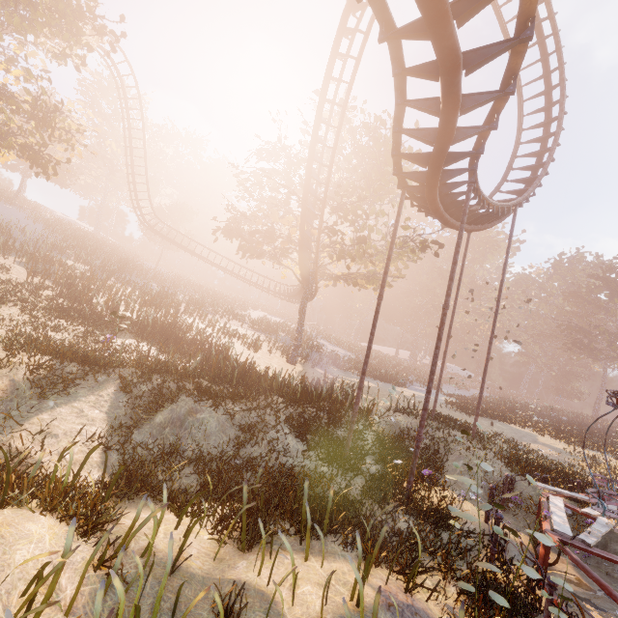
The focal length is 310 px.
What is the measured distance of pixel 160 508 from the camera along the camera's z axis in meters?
4.27

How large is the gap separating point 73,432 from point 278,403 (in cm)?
589

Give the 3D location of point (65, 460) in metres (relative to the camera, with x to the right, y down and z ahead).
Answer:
(-5.32, 3.30, 6.74)

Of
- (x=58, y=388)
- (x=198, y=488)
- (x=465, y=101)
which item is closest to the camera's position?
(x=465, y=101)

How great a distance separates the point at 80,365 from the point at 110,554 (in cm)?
697

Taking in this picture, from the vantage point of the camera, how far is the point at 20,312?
12797mm

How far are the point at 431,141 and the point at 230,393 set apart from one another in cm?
922

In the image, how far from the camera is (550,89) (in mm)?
17188

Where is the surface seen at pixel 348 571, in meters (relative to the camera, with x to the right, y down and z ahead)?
(0.68, 4.55, 5.36)

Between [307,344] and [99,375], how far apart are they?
25716 mm

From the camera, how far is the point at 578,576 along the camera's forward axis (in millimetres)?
7504

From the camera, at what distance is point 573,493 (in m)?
9.66

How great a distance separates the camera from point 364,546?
235 inches

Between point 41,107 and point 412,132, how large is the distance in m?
18.1

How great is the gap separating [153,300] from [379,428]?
1770 cm

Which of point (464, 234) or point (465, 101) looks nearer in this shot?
point (465, 101)

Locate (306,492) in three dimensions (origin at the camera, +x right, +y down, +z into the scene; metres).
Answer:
(-0.05, 3.78, 6.34)

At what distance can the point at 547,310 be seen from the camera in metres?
72.1

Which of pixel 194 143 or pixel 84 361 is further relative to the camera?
pixel 194 143

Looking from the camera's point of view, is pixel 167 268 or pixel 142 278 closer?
pixel 142 278

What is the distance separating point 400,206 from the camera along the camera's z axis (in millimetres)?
10797

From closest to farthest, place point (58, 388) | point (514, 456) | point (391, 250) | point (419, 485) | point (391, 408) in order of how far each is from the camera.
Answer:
1. point (58, 388)
2. point (419, 485)
3. point (391, 250)
4. point (514, 456)
5. point (391, 408)

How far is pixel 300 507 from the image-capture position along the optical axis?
7.10 m
